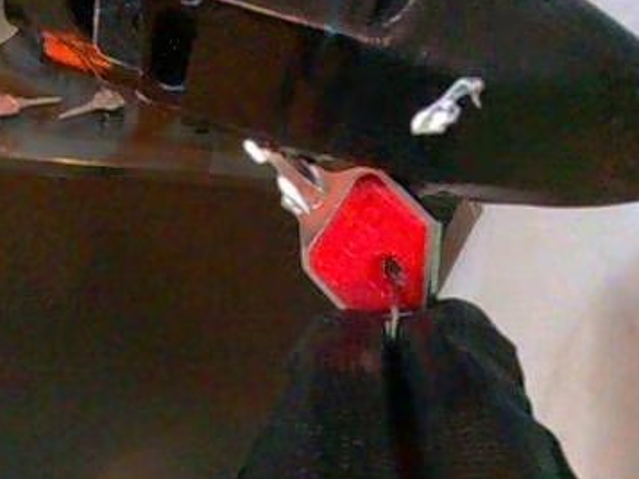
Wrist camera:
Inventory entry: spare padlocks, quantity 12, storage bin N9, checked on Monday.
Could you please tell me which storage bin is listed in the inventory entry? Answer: The listed storage bin is N9.
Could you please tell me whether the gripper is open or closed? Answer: The gripper is closed, with its dark fingers together around a thin metal piece.
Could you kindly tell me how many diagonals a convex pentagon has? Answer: A convex pentagon has five diagonals.
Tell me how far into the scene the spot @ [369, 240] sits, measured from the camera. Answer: 103 mm
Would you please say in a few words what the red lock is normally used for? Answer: Keeping something securely shut
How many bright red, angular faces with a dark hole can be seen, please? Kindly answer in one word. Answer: One
